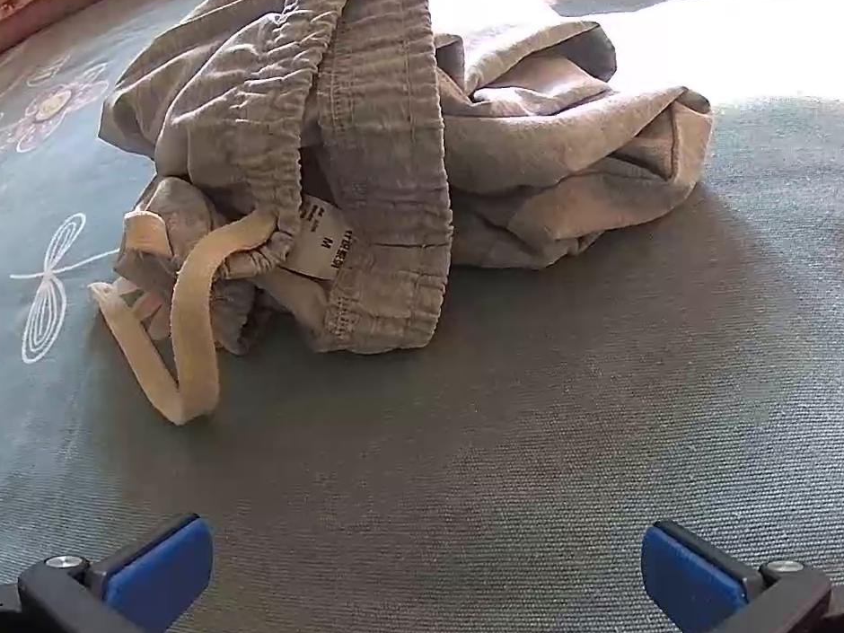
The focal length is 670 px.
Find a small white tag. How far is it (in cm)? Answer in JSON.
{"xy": [325, 239], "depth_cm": 24.7}
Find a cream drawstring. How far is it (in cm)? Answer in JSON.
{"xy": [185, 397], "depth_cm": 23.1}
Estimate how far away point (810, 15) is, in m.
0.34
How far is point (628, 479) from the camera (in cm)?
20.6
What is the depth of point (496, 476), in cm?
22.0
